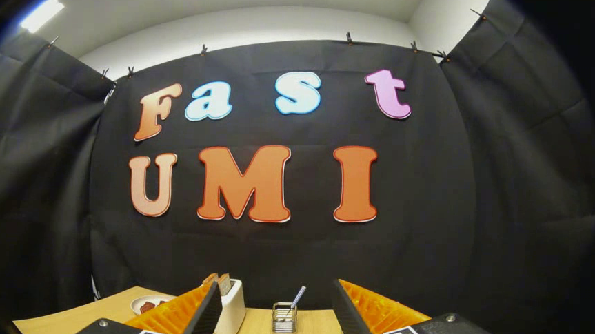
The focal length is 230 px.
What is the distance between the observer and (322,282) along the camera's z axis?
2.091 feet

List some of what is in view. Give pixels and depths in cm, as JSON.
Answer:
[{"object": "straw", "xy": [299, 295], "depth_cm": 54.0}]

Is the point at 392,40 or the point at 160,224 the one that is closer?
the point at 160,224

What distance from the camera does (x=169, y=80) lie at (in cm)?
92.9

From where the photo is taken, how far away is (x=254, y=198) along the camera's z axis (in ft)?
2.335

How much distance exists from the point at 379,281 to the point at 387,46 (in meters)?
1.205

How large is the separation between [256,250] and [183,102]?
2.507 feet

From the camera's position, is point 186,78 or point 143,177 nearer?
point 143,177

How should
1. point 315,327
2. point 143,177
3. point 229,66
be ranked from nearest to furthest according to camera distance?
1. point 315,327
2. point 143,177
3. point 229,66

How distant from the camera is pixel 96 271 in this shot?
2.188ft

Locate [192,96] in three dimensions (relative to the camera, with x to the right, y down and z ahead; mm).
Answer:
(-446, -368, 872)

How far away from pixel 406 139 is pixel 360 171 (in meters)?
0.243

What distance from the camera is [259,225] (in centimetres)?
69.4

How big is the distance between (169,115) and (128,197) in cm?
45.3

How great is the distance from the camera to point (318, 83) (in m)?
0.847

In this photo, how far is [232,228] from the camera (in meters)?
0.699

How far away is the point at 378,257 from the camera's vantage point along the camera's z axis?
0.647 meters

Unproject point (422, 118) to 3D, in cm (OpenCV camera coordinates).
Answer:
(50.7, -23.9, 79.6)
